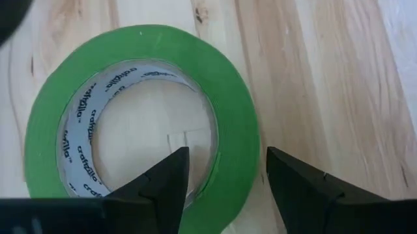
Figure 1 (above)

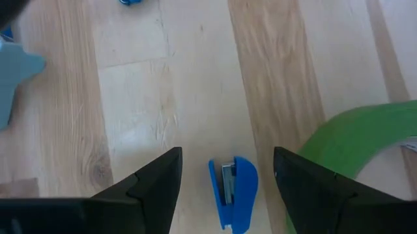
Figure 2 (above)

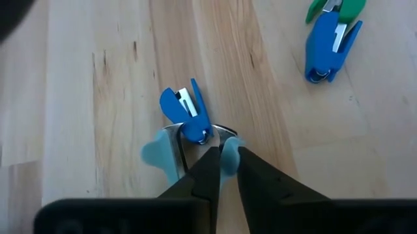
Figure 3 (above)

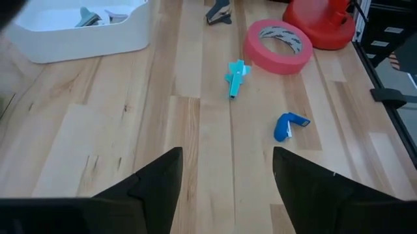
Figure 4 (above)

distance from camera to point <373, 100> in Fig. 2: 5.2 inches
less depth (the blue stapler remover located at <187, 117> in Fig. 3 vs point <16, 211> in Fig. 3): The blue stapler remover located at <187, 117> in Fig. 3
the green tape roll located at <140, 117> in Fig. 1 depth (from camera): 5.0 inches
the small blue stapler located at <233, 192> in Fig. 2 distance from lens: 4.4 inches
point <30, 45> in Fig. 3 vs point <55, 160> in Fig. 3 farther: Point <30, 45> in Fig. 3
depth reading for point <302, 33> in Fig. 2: 5.3 inches
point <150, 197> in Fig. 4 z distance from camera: 2.5 inches
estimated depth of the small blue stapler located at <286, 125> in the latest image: 11.5 inches
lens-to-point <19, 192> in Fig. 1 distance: 5.2 inches
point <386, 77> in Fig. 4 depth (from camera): 68.4 inches
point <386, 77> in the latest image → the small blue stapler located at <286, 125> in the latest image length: 79.5 inches
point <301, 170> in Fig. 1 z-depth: 3.0 inches
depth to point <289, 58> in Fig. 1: 4.7 inches
